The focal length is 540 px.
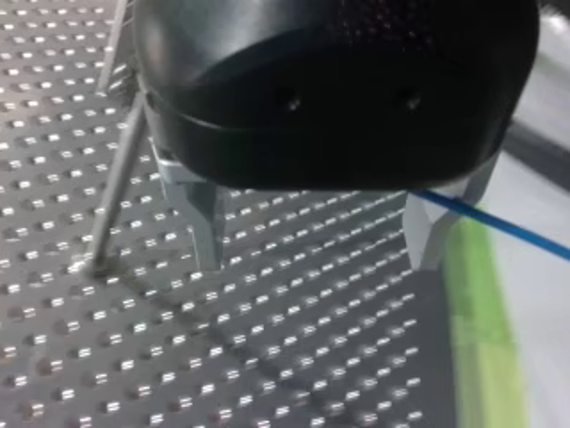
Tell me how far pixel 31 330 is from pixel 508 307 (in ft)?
1.034

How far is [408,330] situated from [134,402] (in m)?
0.175

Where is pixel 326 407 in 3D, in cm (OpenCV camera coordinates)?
(2.2, 10.1, 28.1)

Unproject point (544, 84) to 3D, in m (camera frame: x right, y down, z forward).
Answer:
(0.332, -0.165, 0.708)

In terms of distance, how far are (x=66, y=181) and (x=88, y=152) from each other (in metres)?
0.028

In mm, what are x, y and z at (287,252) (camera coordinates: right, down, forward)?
(2, 24, 334)

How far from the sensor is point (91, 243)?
0.854ft

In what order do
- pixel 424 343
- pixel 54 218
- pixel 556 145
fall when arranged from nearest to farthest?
1. pixel 54 218
2. pixel 424 343
3. pixel 556 145

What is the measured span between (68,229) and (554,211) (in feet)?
1.408

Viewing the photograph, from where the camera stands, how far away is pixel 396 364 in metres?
0.319

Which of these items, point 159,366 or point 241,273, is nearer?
point 159,366

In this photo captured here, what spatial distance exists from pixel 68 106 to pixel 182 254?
12.0 centimetres

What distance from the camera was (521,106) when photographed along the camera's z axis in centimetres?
62.4

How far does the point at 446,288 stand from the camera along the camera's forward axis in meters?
0.377

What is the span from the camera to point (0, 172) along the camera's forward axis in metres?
0.283

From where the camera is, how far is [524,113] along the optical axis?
2.028ft

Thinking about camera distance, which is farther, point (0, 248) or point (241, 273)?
point (241, 273)

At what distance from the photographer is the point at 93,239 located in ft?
0.846

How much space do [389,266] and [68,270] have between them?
0.667ft

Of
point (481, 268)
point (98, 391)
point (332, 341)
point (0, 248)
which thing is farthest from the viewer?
point (481, 268)

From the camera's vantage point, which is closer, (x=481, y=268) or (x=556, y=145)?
(x=481, y=268)

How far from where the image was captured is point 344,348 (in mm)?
308

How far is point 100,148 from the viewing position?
322mm
